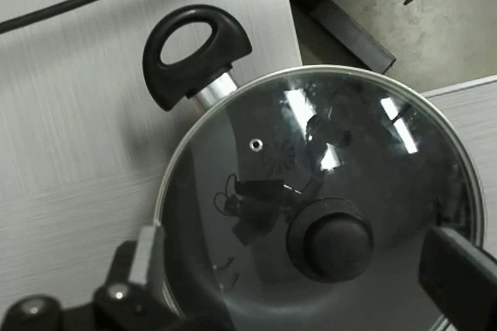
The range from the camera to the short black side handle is 349 millimeters.
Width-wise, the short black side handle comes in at 81 millimeters.
